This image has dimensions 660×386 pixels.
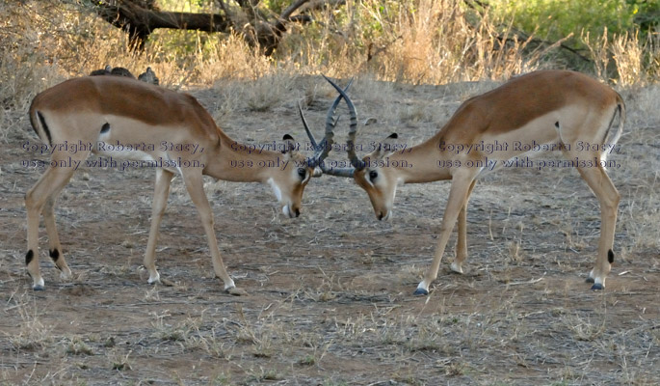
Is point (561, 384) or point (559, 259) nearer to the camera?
point (561, 384)

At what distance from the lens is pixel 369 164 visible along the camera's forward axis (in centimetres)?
1291

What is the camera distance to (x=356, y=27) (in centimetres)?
2745

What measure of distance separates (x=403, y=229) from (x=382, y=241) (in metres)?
0.63

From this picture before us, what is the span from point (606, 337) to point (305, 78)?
13.6 m

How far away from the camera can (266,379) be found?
8781 mm

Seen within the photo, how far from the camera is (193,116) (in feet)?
40.6

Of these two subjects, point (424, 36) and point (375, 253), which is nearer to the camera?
point (375, 253)

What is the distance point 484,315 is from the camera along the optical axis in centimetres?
1077

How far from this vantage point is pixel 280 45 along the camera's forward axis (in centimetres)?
2933

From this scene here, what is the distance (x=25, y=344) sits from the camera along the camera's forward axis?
9359 mm

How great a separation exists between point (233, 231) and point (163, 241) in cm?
84

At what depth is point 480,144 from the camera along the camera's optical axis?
1255 centimetres

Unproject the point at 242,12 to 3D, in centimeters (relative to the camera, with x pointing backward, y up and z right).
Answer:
(-2892, 283, -137)

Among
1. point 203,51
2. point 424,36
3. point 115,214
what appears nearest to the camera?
point 115,214

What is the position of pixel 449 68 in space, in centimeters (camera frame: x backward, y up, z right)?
(-2555, 171, 165)

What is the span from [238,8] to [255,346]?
2013cm

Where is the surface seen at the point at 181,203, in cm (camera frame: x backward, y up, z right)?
(-1583, -9, -127)

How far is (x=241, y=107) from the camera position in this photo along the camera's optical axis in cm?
2130

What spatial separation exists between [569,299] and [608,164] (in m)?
6.84

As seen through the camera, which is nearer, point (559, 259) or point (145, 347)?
point (145, 347)

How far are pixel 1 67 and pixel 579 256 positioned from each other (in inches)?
321

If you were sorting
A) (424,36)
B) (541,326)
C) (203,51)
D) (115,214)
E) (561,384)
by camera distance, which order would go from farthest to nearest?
(203,51)
(424,36)
(115,214)
(541,326)
(561,384)
